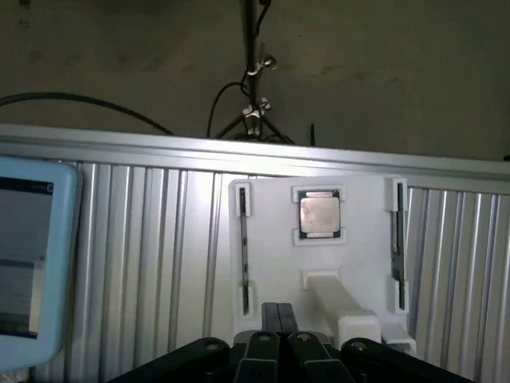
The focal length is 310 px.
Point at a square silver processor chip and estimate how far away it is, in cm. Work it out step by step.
Pixel: (319, 207)
Endpoints: (318, 192), (320, 237)
Size in the image = √((320 − 318)² + (237 − 192)²) = 45 px
Physical size ≈ 4.9 cm
Depth = focal length × physical size / size in the image = 310 × 4.9 / 45 = 33.8 cm
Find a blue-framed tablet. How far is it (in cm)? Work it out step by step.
Pixel: (40, 191)
Endpoints: (39, 161), (39, 363)
Size in the image = 363 − 161 = 202 px
Physical size ≈ 20.9 cm
Depth = focal length × physical size / size in the image = 310 × 20.9 / 202 = 32.1 cm
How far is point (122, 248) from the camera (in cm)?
35.9
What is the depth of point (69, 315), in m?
0.360
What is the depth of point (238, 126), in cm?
106.2
